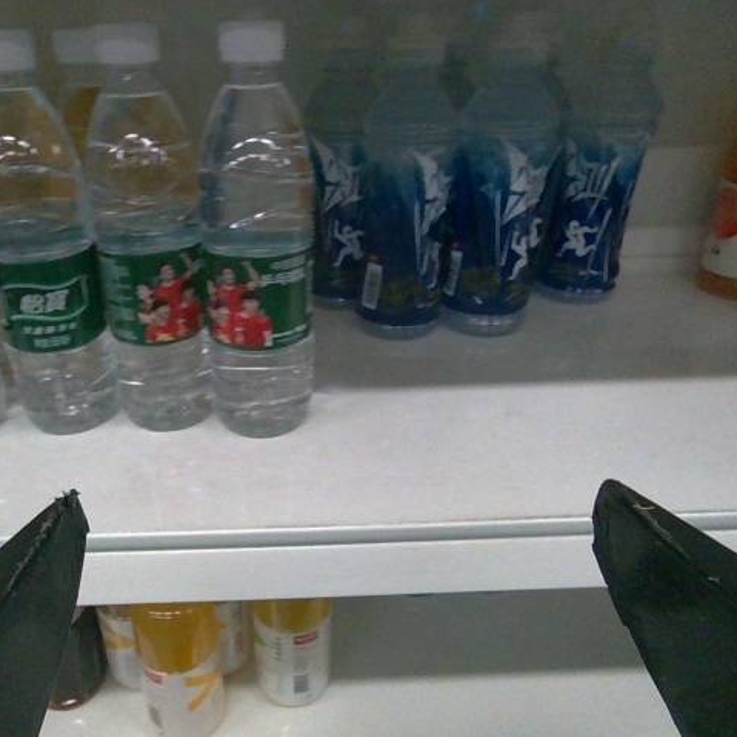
What does the green wrap label seen at (48, 302) measure across? Report lengths in inches. Answer in JSON.
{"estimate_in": 2.1}
